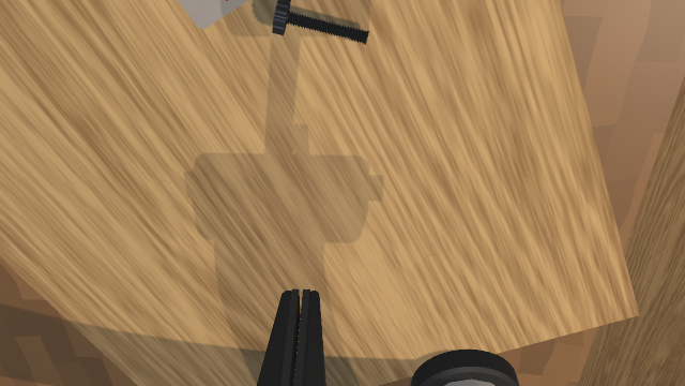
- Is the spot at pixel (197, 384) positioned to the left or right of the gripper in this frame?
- Left.
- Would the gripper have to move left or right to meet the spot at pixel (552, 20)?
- Right.
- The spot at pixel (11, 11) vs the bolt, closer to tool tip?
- The bolt.
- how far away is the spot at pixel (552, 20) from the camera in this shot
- 28.5 centimetres.
